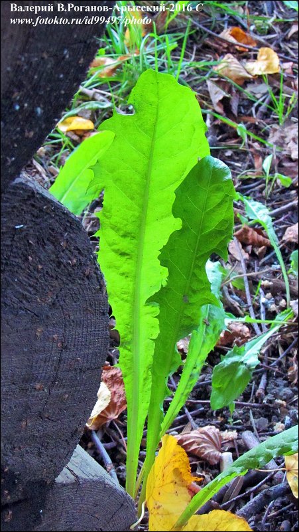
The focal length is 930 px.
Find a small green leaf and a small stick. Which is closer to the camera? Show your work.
Small green leaf: pixel (143, 222), depth ≈ 47.1 cm
Small stick: pixel (246, 288), depth ≈ 66.6 cm
Compare the depths: 47.1 < 66.6
Closer to the camera: small green leaf
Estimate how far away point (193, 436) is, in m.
0.554
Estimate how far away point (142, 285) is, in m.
0.484
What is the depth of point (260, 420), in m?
0.578
